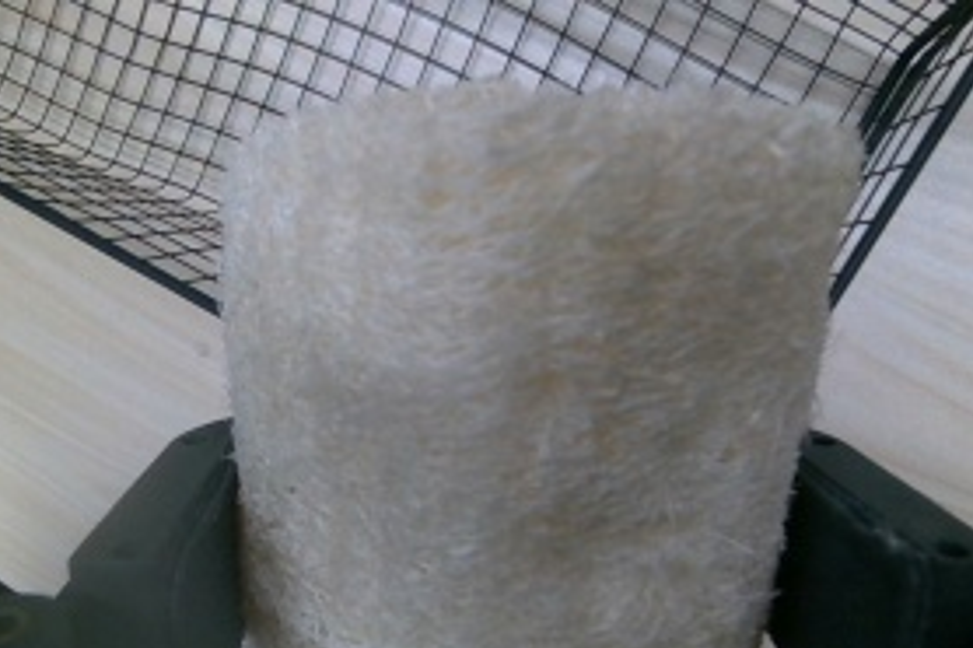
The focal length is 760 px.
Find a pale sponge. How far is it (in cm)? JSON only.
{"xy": [526, 264], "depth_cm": 5.6}
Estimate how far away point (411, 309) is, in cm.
5.9
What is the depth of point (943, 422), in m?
0.231
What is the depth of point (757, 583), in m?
0.073
